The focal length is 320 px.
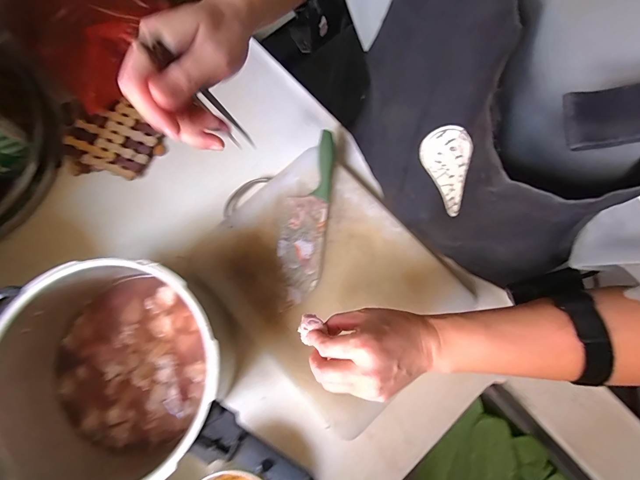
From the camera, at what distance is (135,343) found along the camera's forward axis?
0.42 m

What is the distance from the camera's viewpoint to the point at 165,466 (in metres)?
0.32

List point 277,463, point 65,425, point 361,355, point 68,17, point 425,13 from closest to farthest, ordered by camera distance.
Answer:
point 425,13, point 361,355, point 277,463, point 65,425, point 68,17

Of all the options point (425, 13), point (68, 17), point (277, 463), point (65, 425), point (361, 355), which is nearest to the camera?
point (425, 13)

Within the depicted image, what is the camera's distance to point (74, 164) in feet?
1.72

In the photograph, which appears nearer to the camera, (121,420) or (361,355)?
(361,355)

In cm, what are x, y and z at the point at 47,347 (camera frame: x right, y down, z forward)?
(-33.1, 13.0, 39.3)

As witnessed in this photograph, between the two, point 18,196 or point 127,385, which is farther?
point 18,196

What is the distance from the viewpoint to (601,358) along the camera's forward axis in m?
0.27

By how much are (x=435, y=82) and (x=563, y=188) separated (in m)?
0.11

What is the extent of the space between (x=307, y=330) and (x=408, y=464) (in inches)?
11.04

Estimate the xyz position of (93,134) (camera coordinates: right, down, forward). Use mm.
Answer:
(-378, -177, 541)

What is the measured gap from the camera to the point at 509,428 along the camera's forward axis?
1.798 feet

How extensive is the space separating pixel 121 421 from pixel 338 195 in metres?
0.42

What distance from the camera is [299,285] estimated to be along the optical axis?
1.553ft

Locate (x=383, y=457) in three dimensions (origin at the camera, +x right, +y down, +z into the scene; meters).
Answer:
(0.090, 0.311, 0.461)

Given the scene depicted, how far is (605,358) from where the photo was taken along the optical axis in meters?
0.27

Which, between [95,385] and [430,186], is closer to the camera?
[430,186]

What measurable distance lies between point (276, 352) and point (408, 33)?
409 millimetres

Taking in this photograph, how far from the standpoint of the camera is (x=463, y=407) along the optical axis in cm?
47.1

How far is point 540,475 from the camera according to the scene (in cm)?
53.4

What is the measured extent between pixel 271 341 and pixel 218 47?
0.37 meters

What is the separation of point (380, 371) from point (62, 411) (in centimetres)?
38.9
